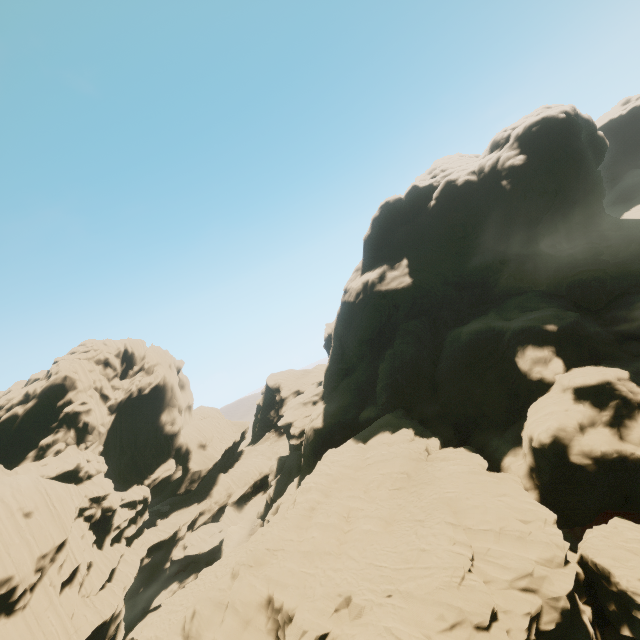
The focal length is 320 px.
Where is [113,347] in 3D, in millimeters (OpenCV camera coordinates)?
(-40756, 5427, 63156)

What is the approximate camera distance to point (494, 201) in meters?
44.1

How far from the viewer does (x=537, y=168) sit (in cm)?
4075

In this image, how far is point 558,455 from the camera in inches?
890

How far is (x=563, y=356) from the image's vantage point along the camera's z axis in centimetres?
2895

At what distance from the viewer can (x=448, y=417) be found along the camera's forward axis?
36438mm

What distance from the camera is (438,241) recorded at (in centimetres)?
4856

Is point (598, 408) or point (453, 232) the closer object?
point (598, 408)

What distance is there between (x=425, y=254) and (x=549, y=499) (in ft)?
109

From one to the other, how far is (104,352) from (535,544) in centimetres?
6901

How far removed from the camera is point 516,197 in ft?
135

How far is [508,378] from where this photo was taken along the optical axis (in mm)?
32750

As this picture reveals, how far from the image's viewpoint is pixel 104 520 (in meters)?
47.4

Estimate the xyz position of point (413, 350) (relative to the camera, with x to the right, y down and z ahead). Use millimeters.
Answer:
(11952, 3899, 40906)

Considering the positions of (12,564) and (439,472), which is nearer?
(439,472)

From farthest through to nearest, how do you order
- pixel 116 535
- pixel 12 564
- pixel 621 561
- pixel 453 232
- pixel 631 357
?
pixel 116 535 > pixel 453 232 > pixel 12 564 > pixel 631 357 > pixel 621 561

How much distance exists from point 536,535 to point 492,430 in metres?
14.1

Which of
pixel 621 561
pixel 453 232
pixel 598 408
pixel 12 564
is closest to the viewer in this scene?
pixel 621 561

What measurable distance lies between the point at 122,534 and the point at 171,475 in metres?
16.7

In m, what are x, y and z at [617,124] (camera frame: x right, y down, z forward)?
(57.93, -38.07, 62.31)

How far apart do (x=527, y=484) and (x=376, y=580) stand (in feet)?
46.2

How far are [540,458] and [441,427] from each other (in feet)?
38.9

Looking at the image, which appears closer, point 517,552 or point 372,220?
point 517,552
